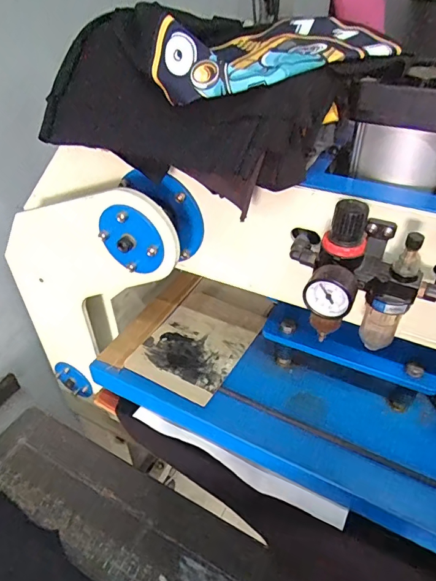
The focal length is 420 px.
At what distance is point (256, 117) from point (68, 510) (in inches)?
22.30

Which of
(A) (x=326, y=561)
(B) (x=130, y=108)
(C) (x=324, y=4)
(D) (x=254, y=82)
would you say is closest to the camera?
(D) (x=254, y=82)

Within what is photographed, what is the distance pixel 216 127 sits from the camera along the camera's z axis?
35.3cm

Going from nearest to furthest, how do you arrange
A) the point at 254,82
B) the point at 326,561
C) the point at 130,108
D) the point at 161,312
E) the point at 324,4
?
the point at 254,82
the point at 130,108
the point at 326,561
the point at 161,312
the point at 324,4

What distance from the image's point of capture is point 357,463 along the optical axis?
460mm

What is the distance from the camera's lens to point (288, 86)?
34.5 cm

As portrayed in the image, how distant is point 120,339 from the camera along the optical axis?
617mm

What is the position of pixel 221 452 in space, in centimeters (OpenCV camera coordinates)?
(0.5, 20.6, 53.0)

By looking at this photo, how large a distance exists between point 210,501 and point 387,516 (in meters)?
0.25

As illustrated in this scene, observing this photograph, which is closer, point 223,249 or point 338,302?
point 338,302

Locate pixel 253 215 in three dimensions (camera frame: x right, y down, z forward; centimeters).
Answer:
(3.7, -7.8, 43.2)

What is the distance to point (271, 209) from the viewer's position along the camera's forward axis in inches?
16.41

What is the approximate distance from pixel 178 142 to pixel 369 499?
1.332ft

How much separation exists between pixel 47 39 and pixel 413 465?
5.414 feet

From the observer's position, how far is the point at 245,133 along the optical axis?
1.158 feet

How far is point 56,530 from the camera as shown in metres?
0.56

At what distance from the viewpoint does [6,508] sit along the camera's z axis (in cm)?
58.6

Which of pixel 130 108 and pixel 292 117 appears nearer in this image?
pixel 292 117

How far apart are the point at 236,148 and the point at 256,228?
102 millimetres

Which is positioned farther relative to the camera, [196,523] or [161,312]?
[161,312]

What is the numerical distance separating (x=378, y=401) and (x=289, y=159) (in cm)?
33.2

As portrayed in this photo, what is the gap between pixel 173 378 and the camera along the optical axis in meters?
0.54

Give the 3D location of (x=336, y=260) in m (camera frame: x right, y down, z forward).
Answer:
(0.101, -0.025, 0.355)
